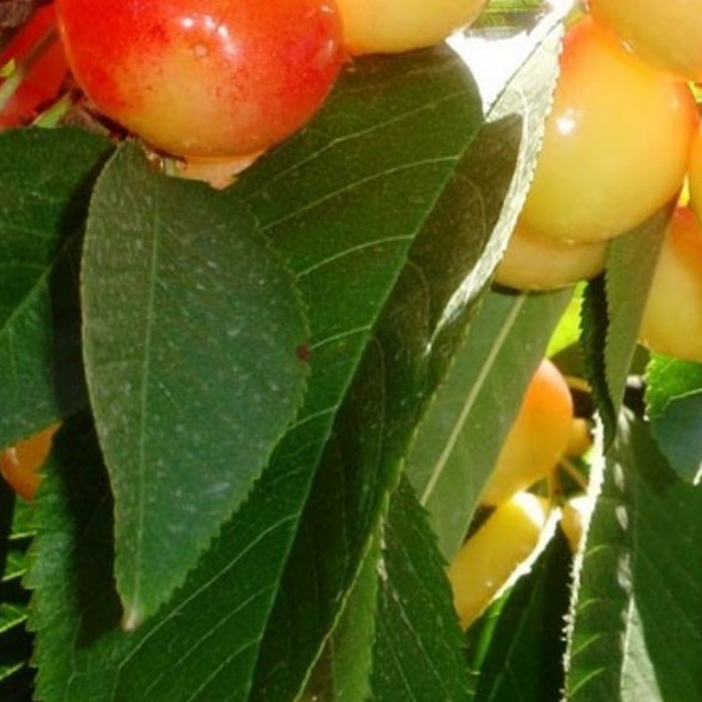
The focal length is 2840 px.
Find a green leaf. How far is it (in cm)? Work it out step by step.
Location: (180, 362)
Edge pixels: (151, 613), (180, 182)
Apparent span = √((180 - 151)² + (613 - 182)²) = 432 px
Real span ≈ 3.5 cm
Depth = focal length · real span / apparent span = 2840 · 3.5 / 432 = 23.0 cm
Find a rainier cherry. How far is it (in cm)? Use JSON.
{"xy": [197, 30], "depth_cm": 24.0}
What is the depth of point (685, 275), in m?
0.299
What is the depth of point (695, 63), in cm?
26.6
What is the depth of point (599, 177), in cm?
26.8
